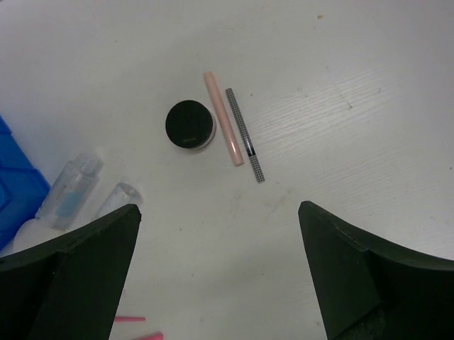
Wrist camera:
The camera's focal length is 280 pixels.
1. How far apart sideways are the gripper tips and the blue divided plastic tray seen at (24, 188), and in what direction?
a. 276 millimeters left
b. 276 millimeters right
a.
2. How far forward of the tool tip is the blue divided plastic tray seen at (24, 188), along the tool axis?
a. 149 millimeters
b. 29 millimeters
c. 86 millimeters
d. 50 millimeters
a.
